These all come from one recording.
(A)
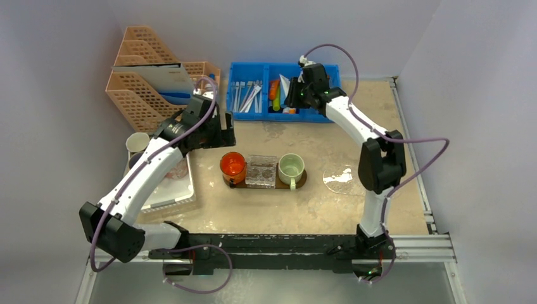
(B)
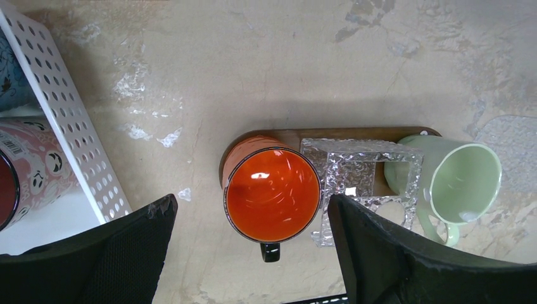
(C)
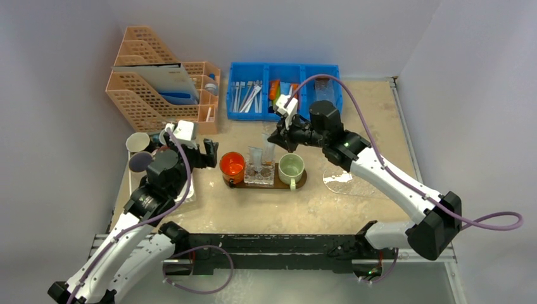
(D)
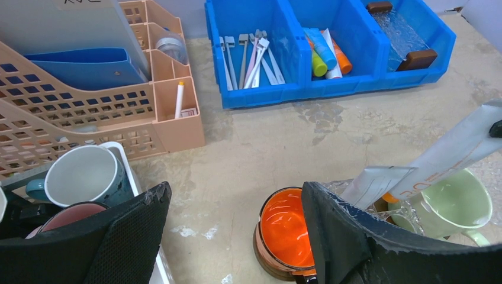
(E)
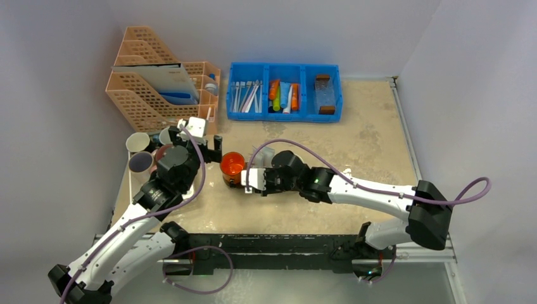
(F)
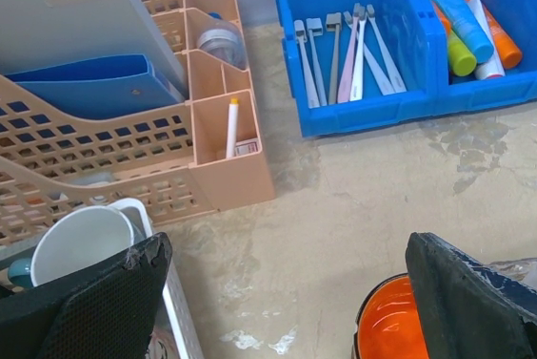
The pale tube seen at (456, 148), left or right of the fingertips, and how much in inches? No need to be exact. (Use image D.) 7 to the right
